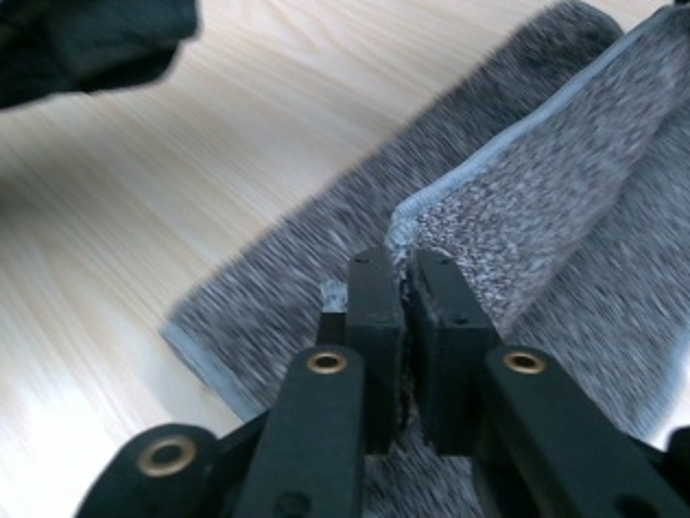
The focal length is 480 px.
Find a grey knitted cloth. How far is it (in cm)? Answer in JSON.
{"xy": [614, 224], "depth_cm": 19.9}
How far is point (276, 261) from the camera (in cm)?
18.6
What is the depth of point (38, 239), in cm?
19.2
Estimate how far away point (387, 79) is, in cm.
25.8
